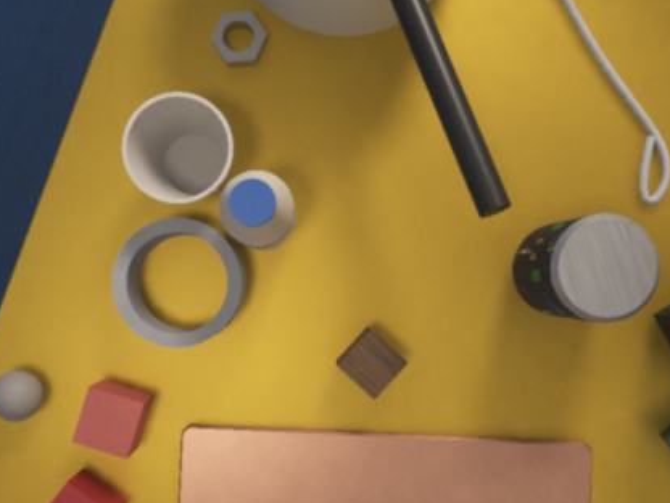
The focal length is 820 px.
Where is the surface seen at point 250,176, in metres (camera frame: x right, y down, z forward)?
(-0.057, -0.050, 0.547)

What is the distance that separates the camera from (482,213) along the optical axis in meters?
0.523

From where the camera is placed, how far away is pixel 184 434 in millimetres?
638

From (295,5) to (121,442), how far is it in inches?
13.84

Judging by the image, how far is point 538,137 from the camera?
668mm

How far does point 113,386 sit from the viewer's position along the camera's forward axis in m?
0.636

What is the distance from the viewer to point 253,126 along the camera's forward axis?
0.660 meters

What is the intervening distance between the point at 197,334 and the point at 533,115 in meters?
0.320

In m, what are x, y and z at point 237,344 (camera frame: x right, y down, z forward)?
(-0.079, 0.075, 0.654)

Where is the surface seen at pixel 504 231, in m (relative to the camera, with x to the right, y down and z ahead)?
(0.136, -0.016, 0.665)

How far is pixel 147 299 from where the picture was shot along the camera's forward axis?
652mm

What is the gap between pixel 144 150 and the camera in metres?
0.604

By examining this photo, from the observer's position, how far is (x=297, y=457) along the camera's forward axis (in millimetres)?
640

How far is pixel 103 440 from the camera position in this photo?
1.981 ft
